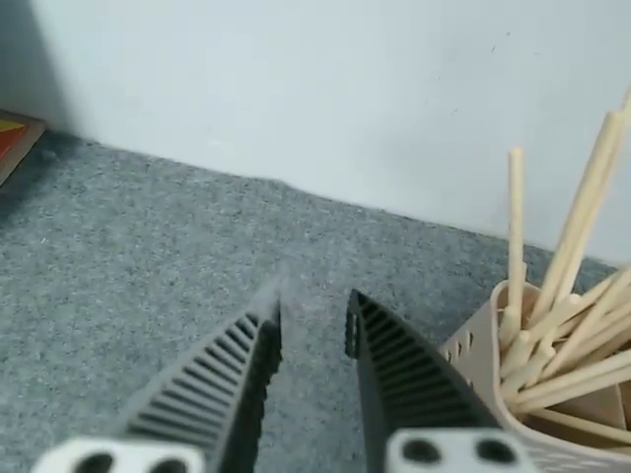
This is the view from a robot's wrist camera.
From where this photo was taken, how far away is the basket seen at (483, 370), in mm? 219 mm
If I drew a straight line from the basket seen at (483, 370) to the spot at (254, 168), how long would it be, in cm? 29.5 cm
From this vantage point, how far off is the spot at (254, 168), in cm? 44.1 cm
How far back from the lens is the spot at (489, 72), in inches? 12.5 in
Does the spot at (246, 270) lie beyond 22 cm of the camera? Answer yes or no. Yes
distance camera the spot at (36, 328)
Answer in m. 0.342 m
